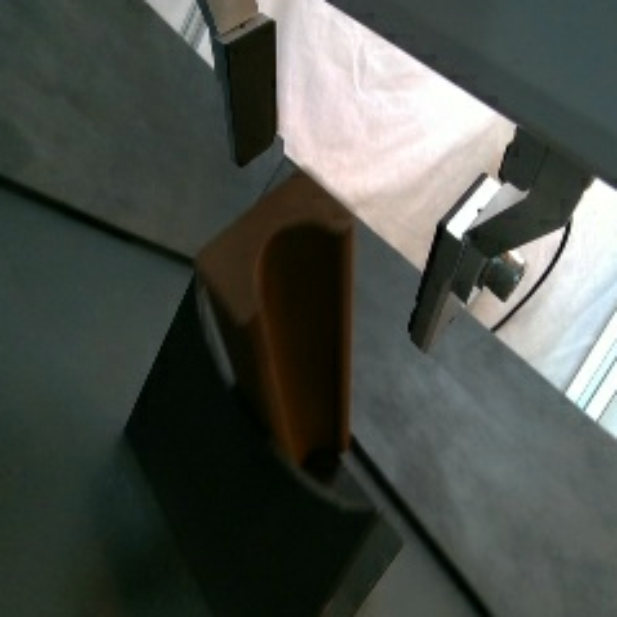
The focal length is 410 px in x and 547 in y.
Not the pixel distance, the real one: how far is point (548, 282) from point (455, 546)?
Roughly 319 millimetres.
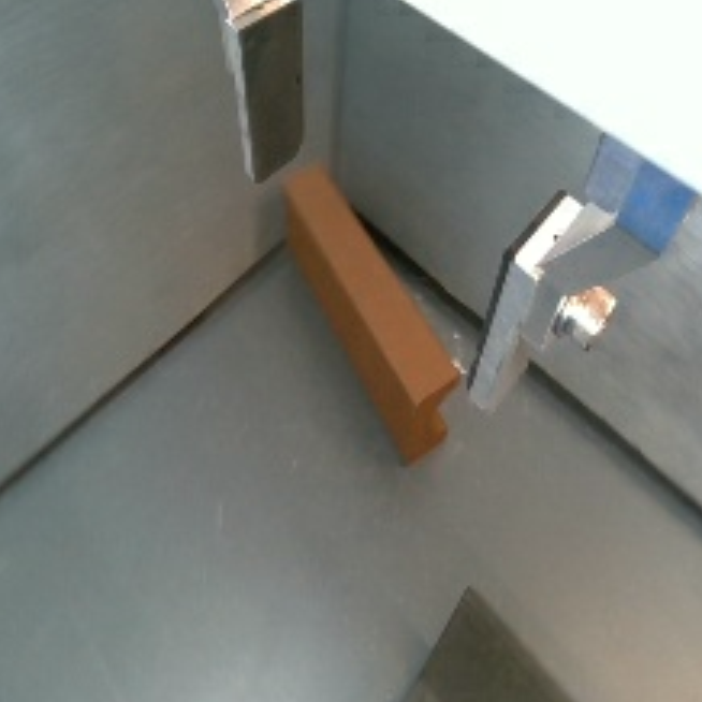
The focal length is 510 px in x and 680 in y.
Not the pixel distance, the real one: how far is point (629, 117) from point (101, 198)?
Roughly 289 millimetres.
